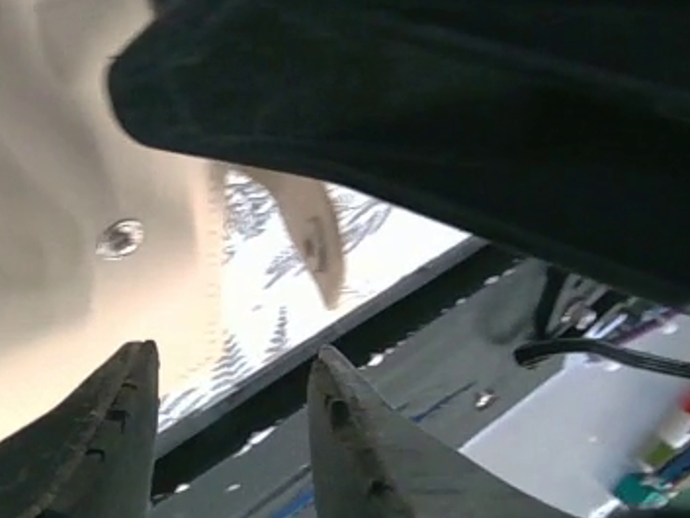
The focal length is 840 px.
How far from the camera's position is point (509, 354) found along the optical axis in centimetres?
37.2

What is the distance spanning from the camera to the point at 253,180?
6.99 inches

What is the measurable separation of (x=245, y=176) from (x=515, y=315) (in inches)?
7.75

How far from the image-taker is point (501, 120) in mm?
96

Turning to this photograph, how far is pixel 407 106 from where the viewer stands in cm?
9.6

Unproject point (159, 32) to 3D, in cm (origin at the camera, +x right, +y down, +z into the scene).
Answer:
(-2.1, -2.6, 9.5)

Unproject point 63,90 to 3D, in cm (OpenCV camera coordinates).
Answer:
(-4.3, -2.5, 12.2)

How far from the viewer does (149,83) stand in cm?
9.9

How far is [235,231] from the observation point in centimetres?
20.1

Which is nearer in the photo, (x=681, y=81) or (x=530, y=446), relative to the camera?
(x=681, y=81)

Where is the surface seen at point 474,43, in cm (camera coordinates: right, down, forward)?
(1.2, -2.1, 8.5)

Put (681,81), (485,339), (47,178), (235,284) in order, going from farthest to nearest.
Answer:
(485,339)
(235,284)
(47,178)
(681,81)

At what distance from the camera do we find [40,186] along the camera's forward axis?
0.130 metres

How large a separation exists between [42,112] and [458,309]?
8.45 inches

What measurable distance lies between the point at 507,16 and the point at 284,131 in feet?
0.098

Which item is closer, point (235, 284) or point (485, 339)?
point (235, 284)

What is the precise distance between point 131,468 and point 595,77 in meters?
0.074

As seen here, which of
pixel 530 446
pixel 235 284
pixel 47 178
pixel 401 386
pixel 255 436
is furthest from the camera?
pixel 530 446

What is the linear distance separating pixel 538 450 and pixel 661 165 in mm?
451

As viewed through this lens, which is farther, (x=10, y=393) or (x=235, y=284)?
(x=235, y=284)

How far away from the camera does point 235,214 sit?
196 mm

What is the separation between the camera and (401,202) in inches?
4.06

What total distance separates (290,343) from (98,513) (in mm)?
164
